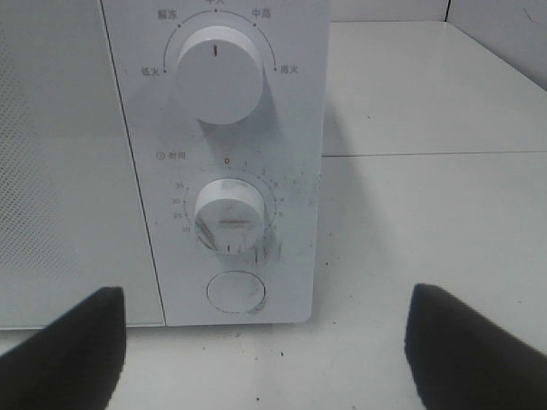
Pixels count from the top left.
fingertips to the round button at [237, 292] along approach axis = 13.8 cm
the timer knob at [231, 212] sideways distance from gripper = 1.5 cm left
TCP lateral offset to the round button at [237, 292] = 1.5 cm left
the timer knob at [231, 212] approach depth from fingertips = 10.9 cm
